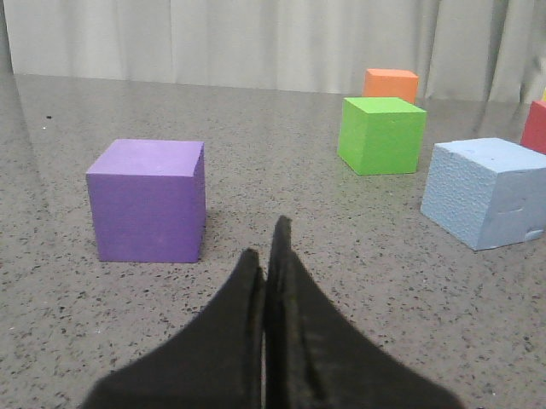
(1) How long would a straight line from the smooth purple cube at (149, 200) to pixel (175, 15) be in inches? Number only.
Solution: 21.8
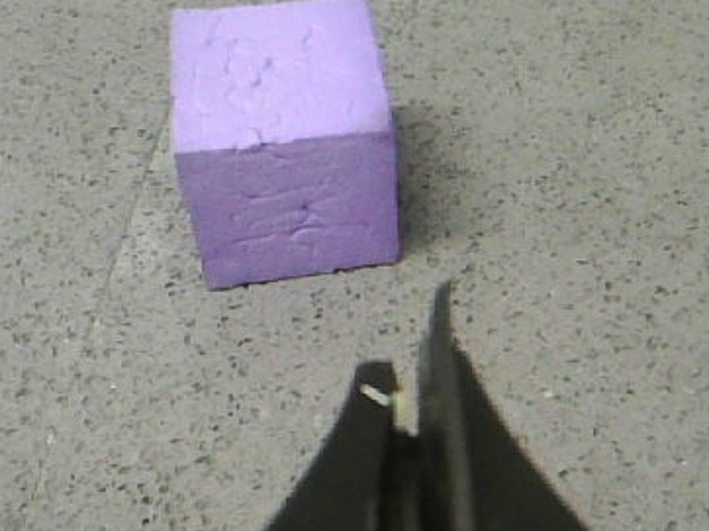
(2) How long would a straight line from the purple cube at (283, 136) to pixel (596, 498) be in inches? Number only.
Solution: 4.8
